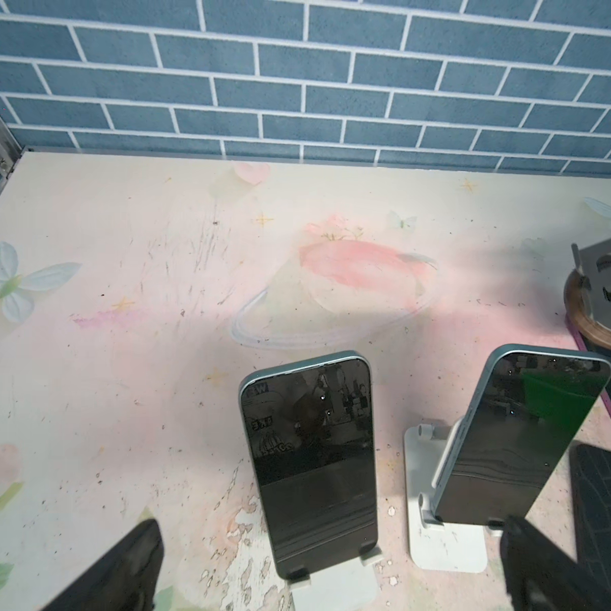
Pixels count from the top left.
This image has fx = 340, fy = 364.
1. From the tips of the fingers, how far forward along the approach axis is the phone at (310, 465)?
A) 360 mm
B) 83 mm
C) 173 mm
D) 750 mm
B
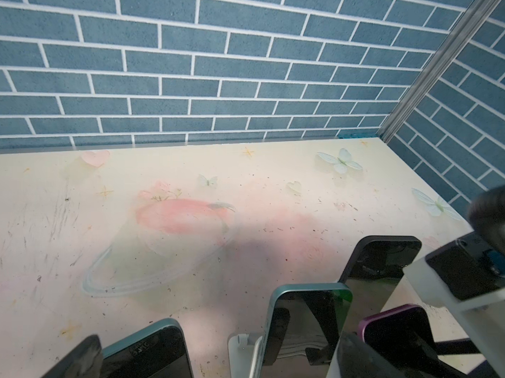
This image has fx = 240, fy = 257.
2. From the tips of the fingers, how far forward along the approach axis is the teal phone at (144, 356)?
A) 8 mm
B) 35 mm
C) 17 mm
B
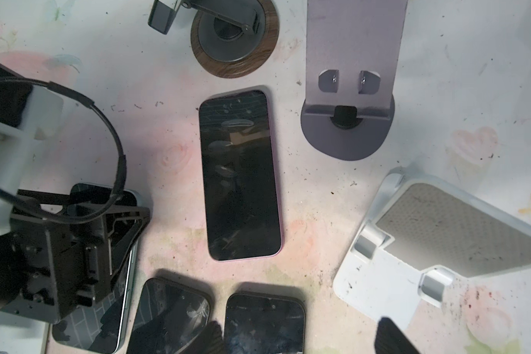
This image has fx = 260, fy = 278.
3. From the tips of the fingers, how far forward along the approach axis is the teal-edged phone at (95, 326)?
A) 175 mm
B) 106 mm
B
